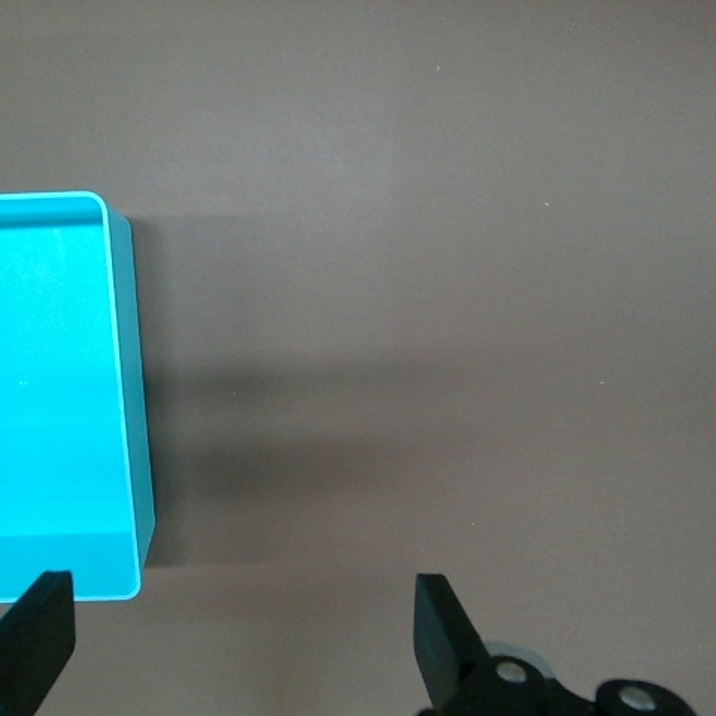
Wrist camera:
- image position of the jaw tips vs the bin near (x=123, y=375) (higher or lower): Lower
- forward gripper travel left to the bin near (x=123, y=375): 28 centimetres
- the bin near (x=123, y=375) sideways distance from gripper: Left by 11 centimetres
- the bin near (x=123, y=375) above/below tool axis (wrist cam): Up by 3 centimetres
